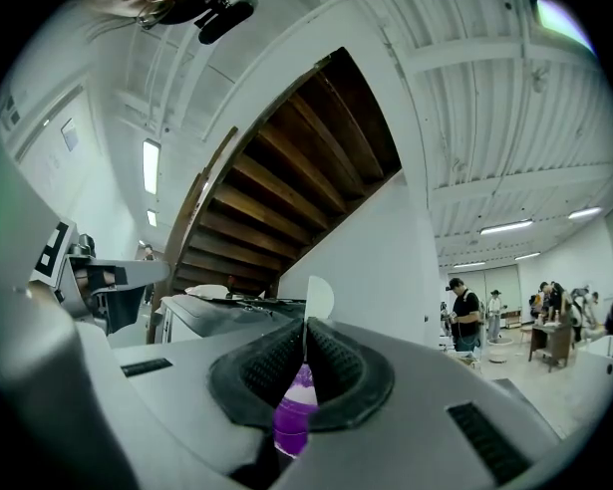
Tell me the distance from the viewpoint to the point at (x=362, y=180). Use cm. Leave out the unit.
151.8
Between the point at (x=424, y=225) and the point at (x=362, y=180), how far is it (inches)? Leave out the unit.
40.6
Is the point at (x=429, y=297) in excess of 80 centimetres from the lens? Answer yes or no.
Yes
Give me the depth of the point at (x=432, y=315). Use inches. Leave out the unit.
58.2
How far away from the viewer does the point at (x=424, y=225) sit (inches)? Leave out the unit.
65.2
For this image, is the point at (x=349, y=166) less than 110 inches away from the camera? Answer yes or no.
Yes
